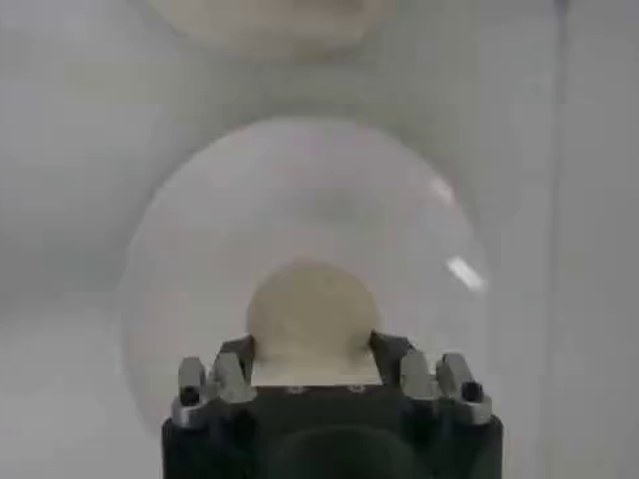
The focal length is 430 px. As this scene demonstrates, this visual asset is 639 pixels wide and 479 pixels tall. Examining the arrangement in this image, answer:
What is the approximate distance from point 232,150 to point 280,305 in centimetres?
15.7

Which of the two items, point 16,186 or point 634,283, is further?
point 634,283

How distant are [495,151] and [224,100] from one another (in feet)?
0.862

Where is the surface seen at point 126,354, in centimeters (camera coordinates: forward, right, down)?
(29.1, -13.7, 8.1)

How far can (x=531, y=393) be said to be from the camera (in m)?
0.426

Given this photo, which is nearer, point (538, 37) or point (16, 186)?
point (16, 186)

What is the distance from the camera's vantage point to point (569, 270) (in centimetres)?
44.7

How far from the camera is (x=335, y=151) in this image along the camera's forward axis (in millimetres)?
347

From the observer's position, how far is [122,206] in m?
0.311

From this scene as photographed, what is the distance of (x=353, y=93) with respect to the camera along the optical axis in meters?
0.377

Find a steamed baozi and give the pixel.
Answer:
(310, 316)

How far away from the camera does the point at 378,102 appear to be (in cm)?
38.5

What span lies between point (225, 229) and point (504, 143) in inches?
11.28

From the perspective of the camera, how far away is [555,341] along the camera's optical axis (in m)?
0.437

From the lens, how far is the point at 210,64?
338 millimetres

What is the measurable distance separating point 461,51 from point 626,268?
11.60 inches

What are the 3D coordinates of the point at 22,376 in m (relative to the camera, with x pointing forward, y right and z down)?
(0.283, -0.209, 0.097)
